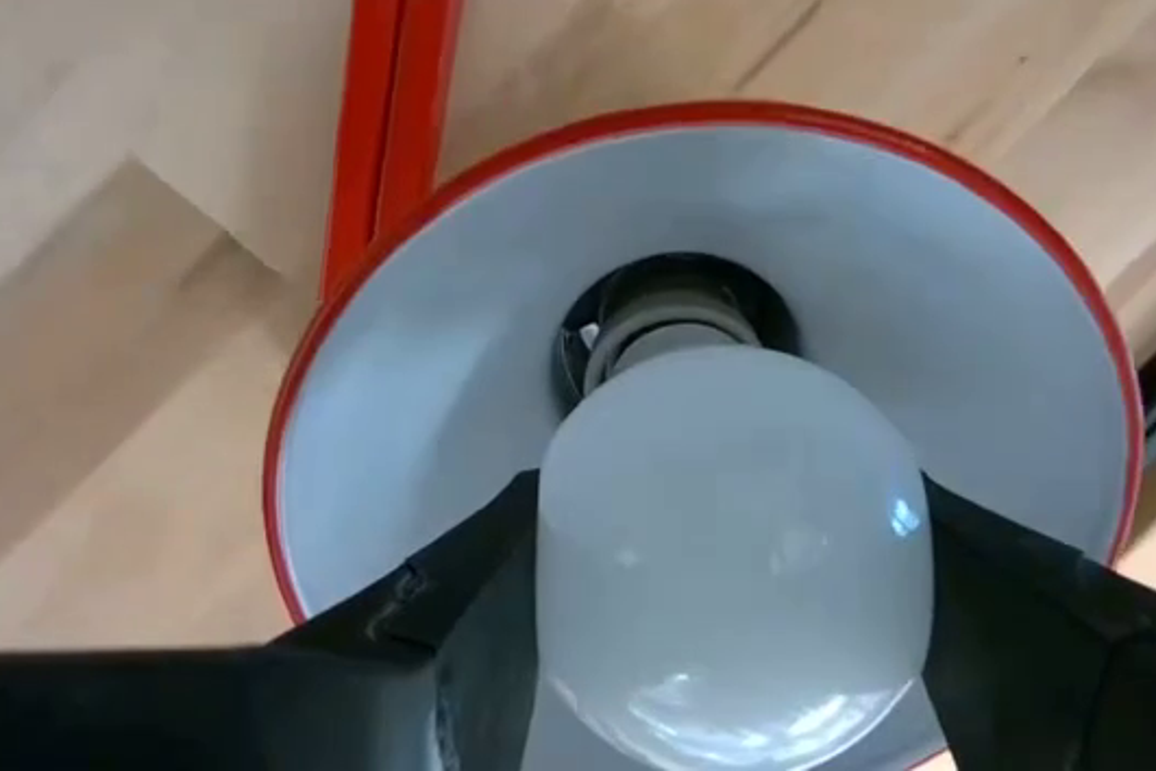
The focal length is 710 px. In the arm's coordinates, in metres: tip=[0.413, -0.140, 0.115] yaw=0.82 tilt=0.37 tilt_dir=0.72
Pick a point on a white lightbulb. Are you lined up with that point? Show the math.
White lightbulb: at (726, 530)
Where the gripper would land: (726, 500)
Offset right in the image ≈ -0.010 m
Offset up in the image ≈ 0.011 m, ignoring height (the point only appears below the landing spot because of the viewpoint)
Image right, in the arm's axes = (cos(yaw), sin(yaw)) = (cos(0.82), sin(0.82)) = (0.682, 0.731)
Image up, in the arm's axes = (-sin(yaw), cos(yaw)) = (-0.731, 0.682)
Move = offset right × image right + offset up × image up = -0.010 × (0.682, 0.731) + 0.011 × (-0.731, 0.682) = (-0.015, 0.000) m
Goal = tip + move = (0.413, -0.140) + (-0.015, 0.000) = (0.398, -0.140) m
Length of the move = √((-0.015)² + 0.000²) = 0.015 m
Lined up (within 0.02 m)? 0.015 < 0.02, so yes
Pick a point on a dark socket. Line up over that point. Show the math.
Dark socket: at (680, 314)
Where the gripper would land: (726, 500)
Offset right in the image ≈ 0.001 m
Offset up in the image ≈ 0.024 m
Image right, in the arm's axes = (cos(yaw), sin(yaw)) = (cos(0.82), sin(0.82)) = (0.682, 0.731)
Image up, in the arm's axes = (-sin(yaw), cos(yaw)) = (-0.731, 0.682)
Move = offset right × image right + offset up × image up = 0.001 × (0.682, 0.731) + 0.024 × (-0.731, 0.682) = (-0.017, 0.017) m
Goal = tip + move = (0.413, -0.140) + (-0.017, 0.017) = (0.396, -0.123) m
Length of the move = √((-0.017)² + 0.017²) = 0.024 m
Lined up before the move (within 0.02 m)? 0.024 ≥ 0.02, so no
